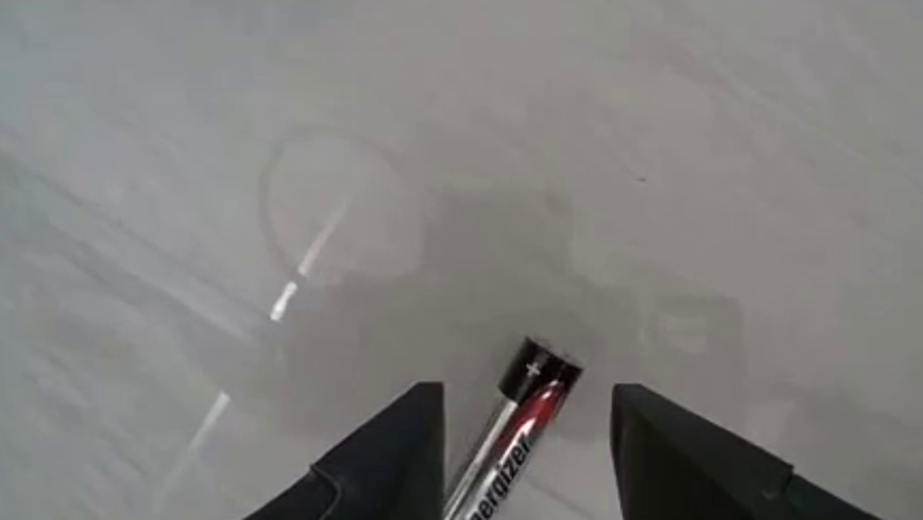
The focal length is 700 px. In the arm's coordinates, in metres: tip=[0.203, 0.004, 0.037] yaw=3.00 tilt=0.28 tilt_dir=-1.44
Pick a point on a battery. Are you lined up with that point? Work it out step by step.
Battery: at (540, 376)
Going straight down, the gripper lands at: (525, 354)
Offset right in the picture ~ 0.003 m
Offset up in the picture ~ -0.004 m
Picture right, in the arm's axes = (cos(yaw), sin(yaw)) = (cos(3.00), sin(3.00)) = (-0.990, 0.141)
Picture up, in the arm's axes = (-sin(yaw), cos(yaw)) = (-0.141, -0.990)
Move = offset right * picture right + offset up * picture up = 0.003 * (-0.990, 0.141) + (-0.004) * (-0.141, -0.990) = (-0.002, 0.004) m
New position = tip + move = (0.203, 0.004) + (-0.002, 0.004) = (0.201, 0.008) m
Length of the move = sqrt((-0.002)**2 + 0.004**2) = 0.004 m
Lined up (within 0.02 m)? 0.004 < 0.02, so yes
